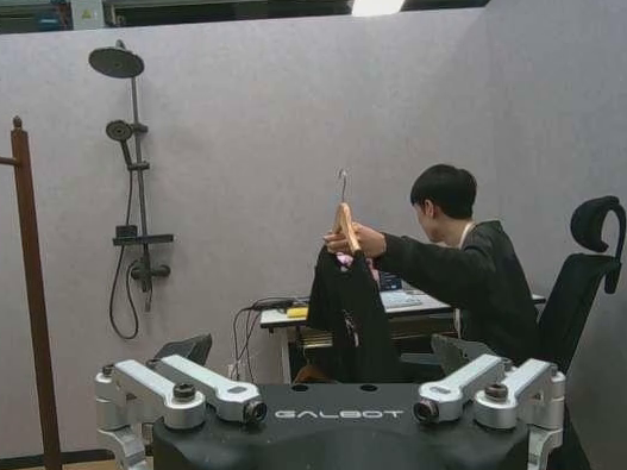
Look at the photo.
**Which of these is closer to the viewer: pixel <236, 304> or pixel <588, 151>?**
Pixel <588, 151>.

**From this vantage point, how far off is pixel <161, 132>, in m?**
2.33 m.

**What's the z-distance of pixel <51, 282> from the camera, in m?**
2.29 m.

